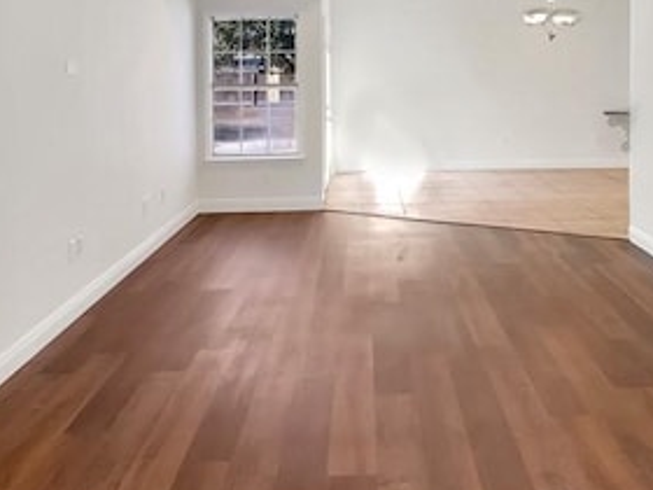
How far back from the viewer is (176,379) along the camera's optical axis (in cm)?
385

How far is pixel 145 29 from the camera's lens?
6.27 meters

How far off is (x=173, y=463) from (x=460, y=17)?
960 cm

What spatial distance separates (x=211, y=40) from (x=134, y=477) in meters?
6.08

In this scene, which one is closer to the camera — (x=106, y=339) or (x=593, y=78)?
(x=106, y=339)

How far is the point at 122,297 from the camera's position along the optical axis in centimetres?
531

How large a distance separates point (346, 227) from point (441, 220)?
95cm

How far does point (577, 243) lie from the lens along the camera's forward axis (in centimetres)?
654

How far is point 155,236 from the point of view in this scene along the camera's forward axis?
6.69 metres

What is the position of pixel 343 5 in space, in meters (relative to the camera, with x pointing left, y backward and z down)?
(-0.25, -11.44, -3.37)

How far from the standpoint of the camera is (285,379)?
3799 mm

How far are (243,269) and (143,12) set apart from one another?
6.81 ft

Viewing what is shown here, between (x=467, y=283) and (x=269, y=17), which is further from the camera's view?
(x=269, y=17)

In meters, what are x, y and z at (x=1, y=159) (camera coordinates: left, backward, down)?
(1.44, -3.80, -0.39)

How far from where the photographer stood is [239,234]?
730 cm

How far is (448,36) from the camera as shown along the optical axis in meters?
11.4

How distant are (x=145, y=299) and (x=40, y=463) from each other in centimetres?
223

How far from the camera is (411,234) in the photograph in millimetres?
7123

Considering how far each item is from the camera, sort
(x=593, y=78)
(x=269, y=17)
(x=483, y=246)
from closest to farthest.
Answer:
(x=483, y=246) < (x=269, y=17) < (x=593, y=78)

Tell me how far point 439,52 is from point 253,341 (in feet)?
26.5

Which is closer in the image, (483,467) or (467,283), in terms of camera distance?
(483,467)

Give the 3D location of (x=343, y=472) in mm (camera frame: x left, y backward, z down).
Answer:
(-66, -2891, 767)

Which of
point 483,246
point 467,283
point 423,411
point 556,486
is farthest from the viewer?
point 483,246
